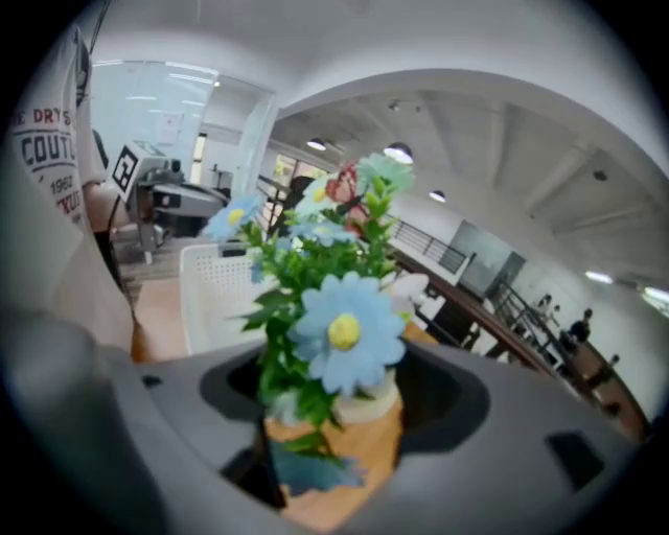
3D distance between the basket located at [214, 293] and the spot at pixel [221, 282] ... 3.8 cm
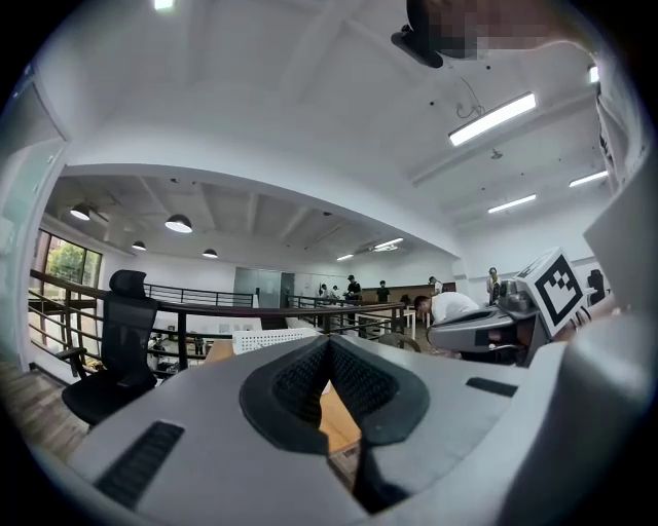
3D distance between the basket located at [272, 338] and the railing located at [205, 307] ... 81.6 cm
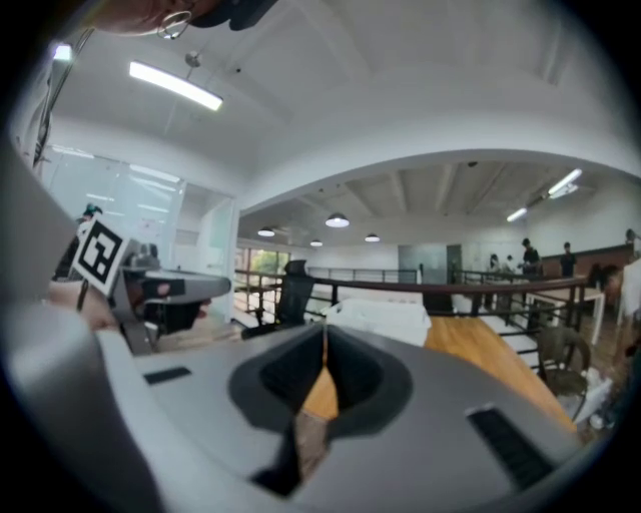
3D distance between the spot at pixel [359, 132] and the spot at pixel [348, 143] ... 19.6 cm
